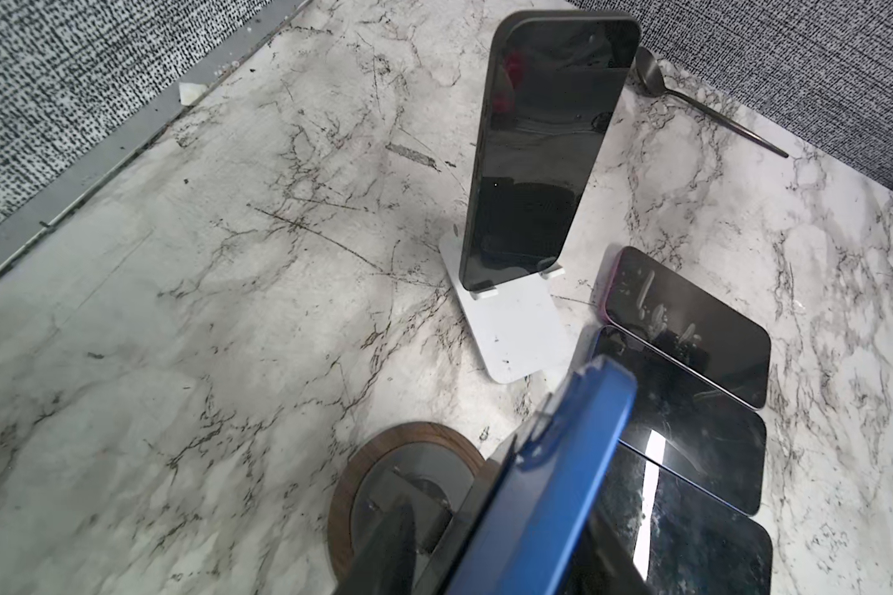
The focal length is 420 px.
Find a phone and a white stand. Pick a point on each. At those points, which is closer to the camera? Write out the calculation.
Phone: pixel (561, 57), depth ≈ 17.0 cm
White stand: pixel (512, 314), depth ≈ 29.5 cm
Compare the depths: 17.0 < 29.5
Closer to the camera: phone
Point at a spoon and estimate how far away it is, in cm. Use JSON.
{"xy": [649, 72], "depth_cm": 43.8}
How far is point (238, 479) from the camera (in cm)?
22.3
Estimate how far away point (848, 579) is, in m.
0.290
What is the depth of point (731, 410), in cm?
30.9
